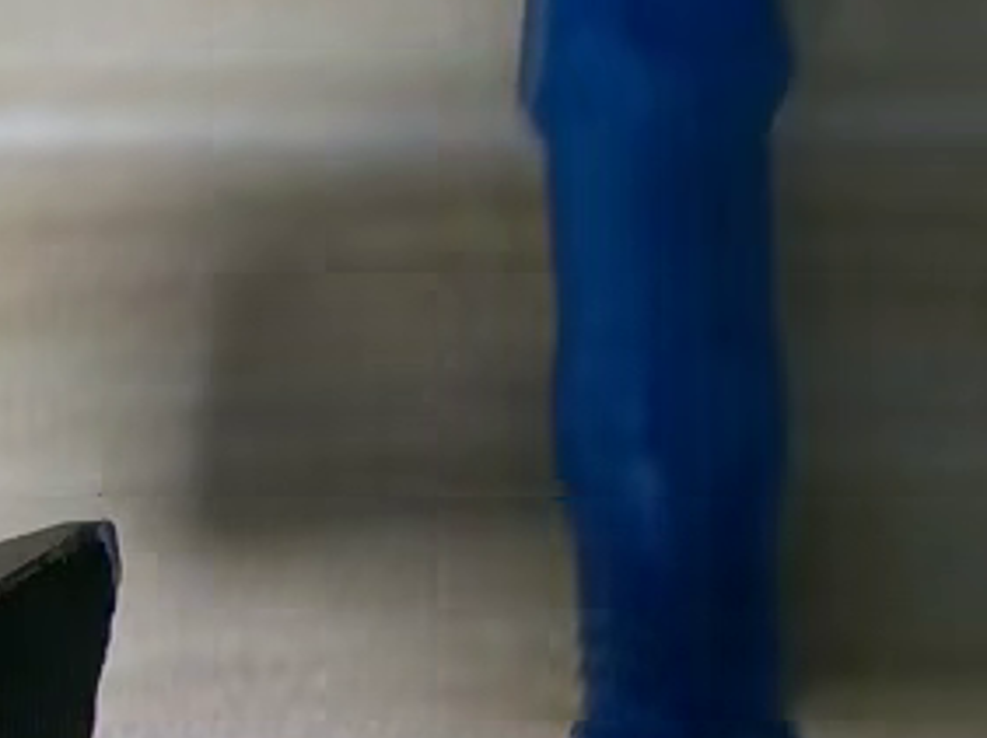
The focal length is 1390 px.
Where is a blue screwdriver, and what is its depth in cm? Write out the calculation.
Position in the image: (656, 271)
Edge pixels: (560, 481), (780, 477)
Size in pixels = √((780 - 560)² + (481 - 477)²) = 220 px
True size ≈ 1.8 cm
Depth = focal length × true size / size in pixels = 1390 × 1.8 / 220 = 11.4 cm
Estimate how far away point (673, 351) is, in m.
0.107
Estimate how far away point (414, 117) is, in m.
0.125
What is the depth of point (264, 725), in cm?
12.4
